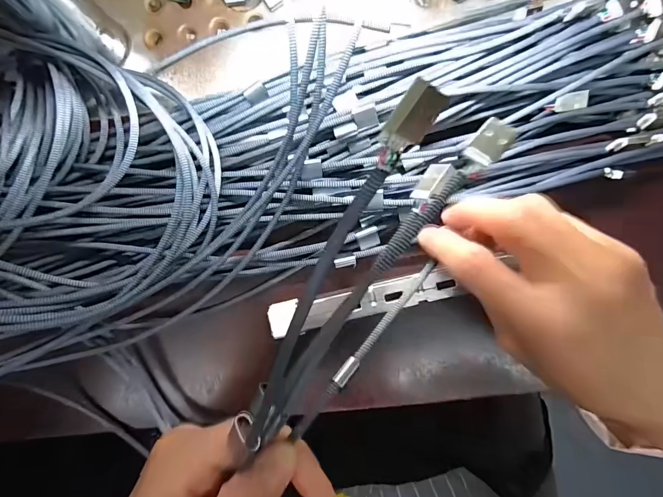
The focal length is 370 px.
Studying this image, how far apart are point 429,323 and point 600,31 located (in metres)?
0.251

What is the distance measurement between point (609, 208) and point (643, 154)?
0.044 meters

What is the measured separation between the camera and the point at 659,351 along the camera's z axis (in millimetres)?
180

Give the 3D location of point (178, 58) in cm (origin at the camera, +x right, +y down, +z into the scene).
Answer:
(-11.4, -14.2, 26.2)

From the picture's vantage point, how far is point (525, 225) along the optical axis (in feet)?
0.568

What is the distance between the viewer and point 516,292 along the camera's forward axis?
0.171m

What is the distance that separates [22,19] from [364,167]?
8.80 inches

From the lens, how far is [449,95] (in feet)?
0.763

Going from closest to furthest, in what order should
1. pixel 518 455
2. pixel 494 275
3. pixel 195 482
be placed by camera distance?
pixel 195 482
pixel 494 275
pixel 518 455

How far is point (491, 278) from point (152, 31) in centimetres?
28.7

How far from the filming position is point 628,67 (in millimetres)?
239

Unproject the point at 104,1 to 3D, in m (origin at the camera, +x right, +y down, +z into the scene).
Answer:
(-0.175, -0.190, 0.266)

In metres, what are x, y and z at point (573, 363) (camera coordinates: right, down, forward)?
(0.102, 0.048, 0.169)

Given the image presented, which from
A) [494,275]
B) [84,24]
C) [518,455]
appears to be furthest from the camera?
[518,455]

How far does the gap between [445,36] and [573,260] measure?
0.164 m

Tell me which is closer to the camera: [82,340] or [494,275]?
[494,275]

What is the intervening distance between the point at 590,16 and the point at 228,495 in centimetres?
31.8

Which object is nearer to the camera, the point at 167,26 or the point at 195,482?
the point at 195,482

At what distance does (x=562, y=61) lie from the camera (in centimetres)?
23.1

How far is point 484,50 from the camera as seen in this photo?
22.9cm

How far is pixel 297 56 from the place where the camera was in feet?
0.860

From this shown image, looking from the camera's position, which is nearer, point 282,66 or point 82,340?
point 82,340

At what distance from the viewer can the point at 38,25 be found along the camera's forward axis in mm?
209
